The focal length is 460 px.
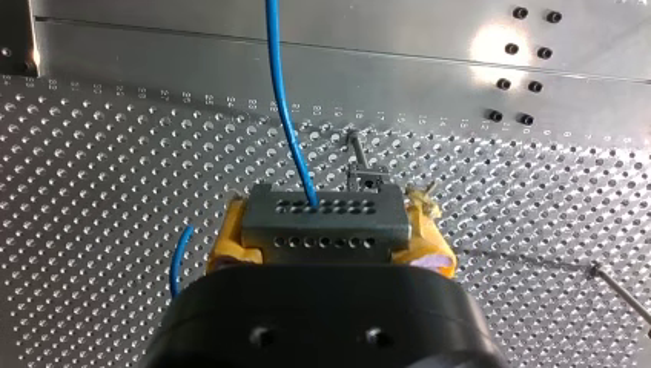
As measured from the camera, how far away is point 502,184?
0.47 metres

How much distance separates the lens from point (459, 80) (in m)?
0.43

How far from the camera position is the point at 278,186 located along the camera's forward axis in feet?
1.51

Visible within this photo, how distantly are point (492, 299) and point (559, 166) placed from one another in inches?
6.39

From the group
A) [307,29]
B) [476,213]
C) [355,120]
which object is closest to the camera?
[307,29]

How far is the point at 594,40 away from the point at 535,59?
5.4cm

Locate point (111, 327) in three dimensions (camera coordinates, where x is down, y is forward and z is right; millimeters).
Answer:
(145, 516, -240)

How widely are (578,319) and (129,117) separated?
1.719 feet

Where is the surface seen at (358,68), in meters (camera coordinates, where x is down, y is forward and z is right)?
(-0.117, 0.419, 0.028)

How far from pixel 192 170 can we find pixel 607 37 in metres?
0.40

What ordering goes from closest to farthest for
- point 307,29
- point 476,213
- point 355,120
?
point 307,29 < point 355,120 < point 476,213

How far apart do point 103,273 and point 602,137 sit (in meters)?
0.52

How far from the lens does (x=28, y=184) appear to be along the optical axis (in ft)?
1.49

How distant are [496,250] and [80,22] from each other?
1.490ft

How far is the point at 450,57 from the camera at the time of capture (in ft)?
1.37

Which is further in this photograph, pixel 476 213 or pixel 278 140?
pixel 476 213

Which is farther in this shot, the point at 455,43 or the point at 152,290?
the point at 152,290

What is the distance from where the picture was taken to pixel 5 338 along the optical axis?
1.698ft

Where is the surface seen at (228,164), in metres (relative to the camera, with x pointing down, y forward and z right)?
(-0.031, 0.450, -0.097)

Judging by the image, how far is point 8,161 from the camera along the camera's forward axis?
44.4cm

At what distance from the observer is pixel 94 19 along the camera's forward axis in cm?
40.0

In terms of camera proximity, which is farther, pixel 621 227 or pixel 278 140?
pixel 621 227

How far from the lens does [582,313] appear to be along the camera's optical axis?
1.721 feet
